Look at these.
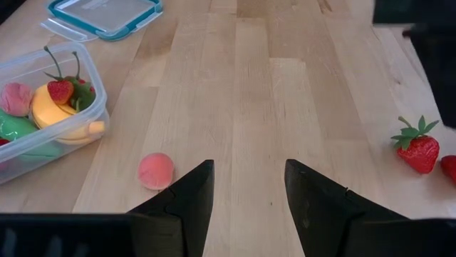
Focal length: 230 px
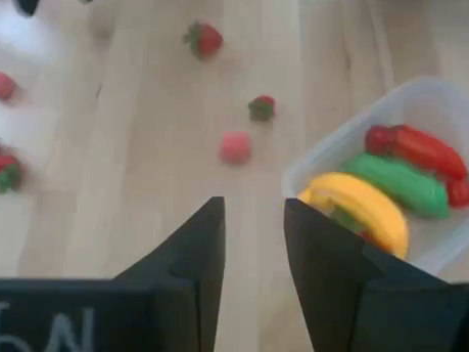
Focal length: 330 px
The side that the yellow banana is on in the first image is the left.
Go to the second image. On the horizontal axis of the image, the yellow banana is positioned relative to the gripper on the right.
